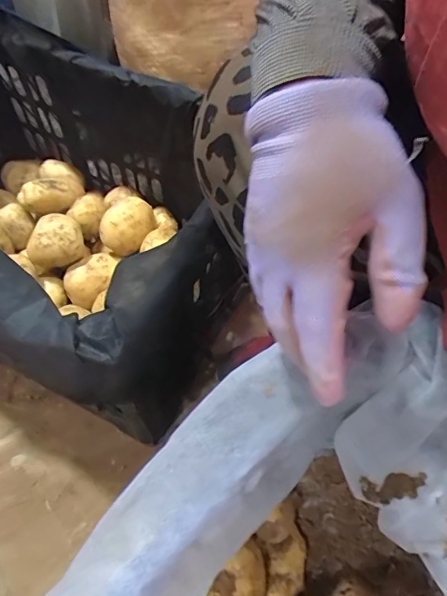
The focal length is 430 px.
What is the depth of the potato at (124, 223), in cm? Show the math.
Endpoints: (145, 201), (108, 248)
Physical size ≈ 8.7 cm
Apparent size = sqrt((145 - 108)^2 + (248 - 201)^2) = 60 px
Depth = focal length * physical size / apparent size = 430 * 8.7 / 60 = 62.3 cm
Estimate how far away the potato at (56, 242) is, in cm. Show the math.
Endpoints: (25, 250), (88, 249)
Physical size ≈ 8.9 cm
Apparent size = sqrt((88 - 25)^2 + (250 - 249)^2) = 63 px
Depth = focal length * physical size / apparent size = 430 * 8.9 / 63 = 60.7 cm
